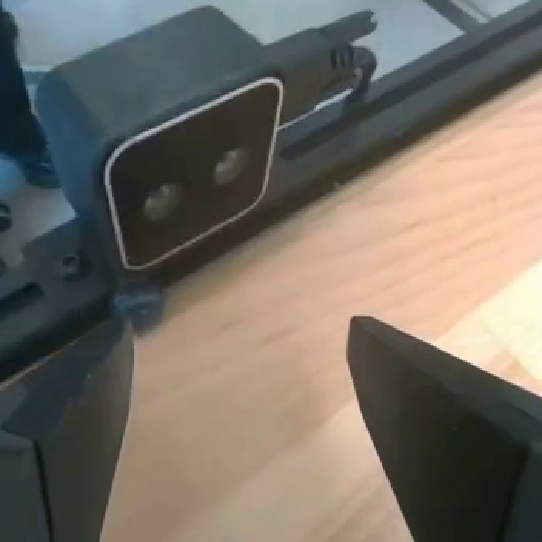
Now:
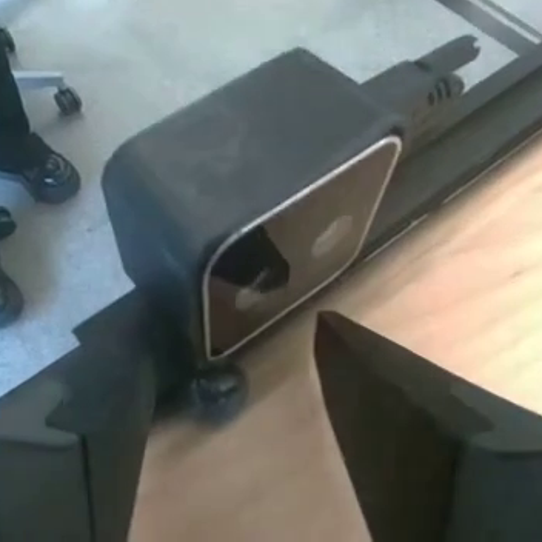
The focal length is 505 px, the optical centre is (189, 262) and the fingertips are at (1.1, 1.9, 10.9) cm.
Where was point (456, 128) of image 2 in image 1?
[377, 103]
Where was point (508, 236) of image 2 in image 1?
[410, 197]
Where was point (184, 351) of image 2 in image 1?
[108, 260]
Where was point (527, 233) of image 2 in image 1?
[427, 195]
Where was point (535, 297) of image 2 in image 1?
[426, 245]
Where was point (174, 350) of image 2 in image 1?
[103, 266]
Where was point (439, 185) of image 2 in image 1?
[352, 151]
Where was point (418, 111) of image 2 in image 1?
[321, 73]
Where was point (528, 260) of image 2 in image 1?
[424, 217]
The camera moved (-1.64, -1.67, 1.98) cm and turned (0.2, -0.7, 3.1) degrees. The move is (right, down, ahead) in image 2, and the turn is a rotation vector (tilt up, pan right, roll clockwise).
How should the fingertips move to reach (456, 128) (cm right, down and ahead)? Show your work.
Match in image 1: (377, 103)
Lens distortion: small
Corrected for the turn = (377, 103) rotated by (-0.2, 0.7, -3.1) degrees = (375, 94)
Disparity in x = 375 - 456 = -81 px
Pixels from centre = 375 - 189 = 186 px
Depth = (focal length * move right - pixels from centre * move ahead) / disparity = (505 * (-1.64) - 186 * 1.98) / (-81) = (-828.2 - 368.28) / (-81) = -1196.48 / (-81) = 14.8 cm
Right of the camera = (x - centre x) * depth / focal length = (456 - 189) * 14.8 / 505 = 7.8 cm
Down from the camera = (y - centre y) * depth / focal length = (128 - 262) * 14.8 / 505 = -3.9 cm
Offset = (right, down, depth) - fingertips = (7.8, -3.9, 14.8) - (1.1, 1.9, 10.9) = (6.7, -5.8, 3.9) cm
Between the fingers? no
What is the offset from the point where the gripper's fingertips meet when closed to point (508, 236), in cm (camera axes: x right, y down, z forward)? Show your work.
Match in image 1: (410, 197)
Lens distortion: small
Corrected for the turn = (410, 197) rotated by (-0.2, 0.7, -3.1) degrees = (413, 186)
Disparity in x = 413 - 508 = -95 px
Pixels from centre = 413 - 189 = 224 px
Depth = (focal length * move right - pixels from centre * move ahead) / disparity = (505 * (-1.64) - 224 * 1.98) / (-95) = (-828.2 - 443.52) / (-95) = -1271.72 / (-95) = 13.4 cm
Right of the camera = (x - centre x) * depth / focal length = (508 - 189) * 13.4 / 505 = 8.5 cm
Down from the camera = (y - centre y) * depth / focal length = (236 - 262) * 13.4 / 505 = -0.7 cm
Offset = (right, down, depth) - fingertips = (8.5, -0.7, 13.4) - (1.1, 1.9, 10.9) = (7.4, -2.6, 2.5) cm
Between the fingers? no
